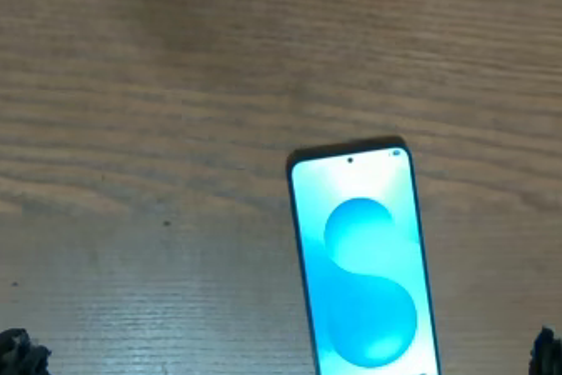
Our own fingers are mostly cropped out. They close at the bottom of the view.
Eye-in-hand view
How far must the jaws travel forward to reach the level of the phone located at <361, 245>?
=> Roughly 0.198 m ahead of the tips.
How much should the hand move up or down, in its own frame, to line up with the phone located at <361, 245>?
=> Shift 0.104 m down.
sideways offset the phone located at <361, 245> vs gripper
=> 0.040 m to the right.
